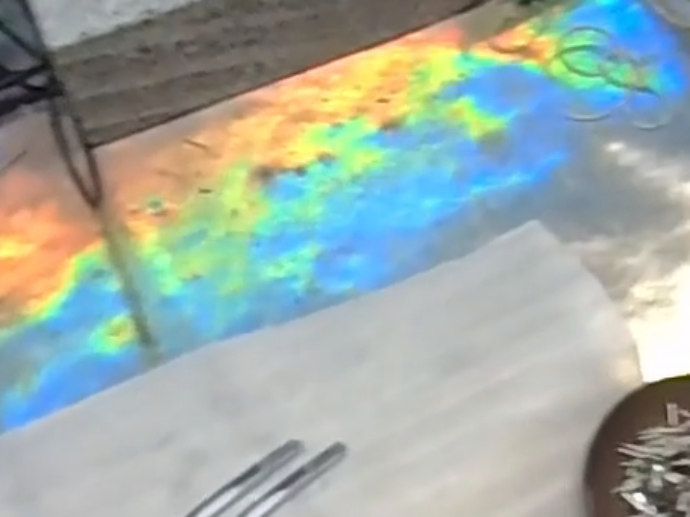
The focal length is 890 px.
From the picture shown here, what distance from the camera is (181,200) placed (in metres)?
0.48

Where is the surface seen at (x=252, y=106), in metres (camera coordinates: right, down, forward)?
(-0.053, -0.086, 0.508)

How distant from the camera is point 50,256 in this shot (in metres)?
0.46

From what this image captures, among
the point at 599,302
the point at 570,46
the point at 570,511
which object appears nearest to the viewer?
the point at 570,511

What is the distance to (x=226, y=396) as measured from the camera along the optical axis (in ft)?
1.38

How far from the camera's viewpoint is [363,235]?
18.11 inches

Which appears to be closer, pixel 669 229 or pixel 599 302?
pixel 599 302

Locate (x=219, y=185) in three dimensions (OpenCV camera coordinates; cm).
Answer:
(-6.8, -3.9, 48.0)

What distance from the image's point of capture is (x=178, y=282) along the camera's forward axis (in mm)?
449

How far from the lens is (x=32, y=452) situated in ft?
1.35

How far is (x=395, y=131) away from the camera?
0.49m

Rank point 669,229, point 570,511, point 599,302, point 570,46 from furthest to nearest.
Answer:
point 570,46 → point 669,229 → point 599,302 → point 570,511

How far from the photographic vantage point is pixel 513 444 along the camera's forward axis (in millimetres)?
390

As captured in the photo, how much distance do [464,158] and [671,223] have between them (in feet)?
0.37

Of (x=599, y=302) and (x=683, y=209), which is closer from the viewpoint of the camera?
(x=599, y=302)

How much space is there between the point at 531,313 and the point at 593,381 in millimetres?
43

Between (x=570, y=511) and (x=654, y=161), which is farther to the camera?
(x=654, y=161)

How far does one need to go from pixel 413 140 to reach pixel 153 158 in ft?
0.47

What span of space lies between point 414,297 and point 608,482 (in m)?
0.12

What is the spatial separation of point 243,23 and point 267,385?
0.19 m

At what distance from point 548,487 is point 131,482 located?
0.609 ft

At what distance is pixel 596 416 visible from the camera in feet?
1.28

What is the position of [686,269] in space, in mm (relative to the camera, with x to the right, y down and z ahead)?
(175, 5, 449)
